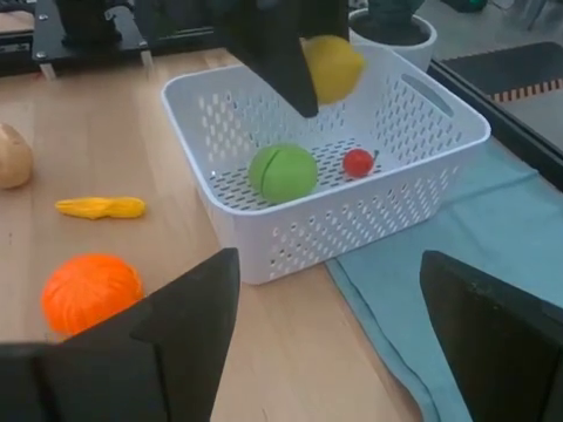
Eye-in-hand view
Prompt: The lemon's position minus the fingertip position, in camera axes x right, y up, z backward, units of metres: what is it?
Response: (0.014, 0.110, -0.132)

Prompt: In metres, what is the displacement from the camera's optical center to the green ball? Use the axes x right, y up, z backward.
Response: (-0.010, 0.027, -0.286)

